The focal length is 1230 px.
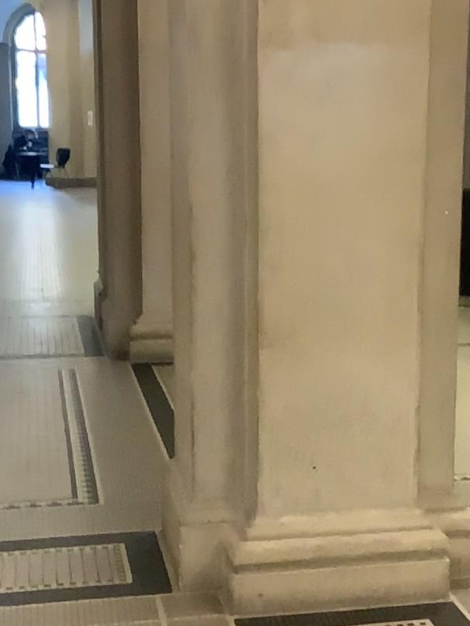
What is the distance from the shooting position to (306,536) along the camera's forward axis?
388 cm

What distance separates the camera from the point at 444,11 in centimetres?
389

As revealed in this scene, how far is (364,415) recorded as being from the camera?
3892mm

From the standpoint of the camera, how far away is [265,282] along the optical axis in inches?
148

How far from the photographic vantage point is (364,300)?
382 centimetres

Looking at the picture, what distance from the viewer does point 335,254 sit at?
3763 mm

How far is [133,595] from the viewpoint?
157 inches

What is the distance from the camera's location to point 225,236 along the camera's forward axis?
3.79 m
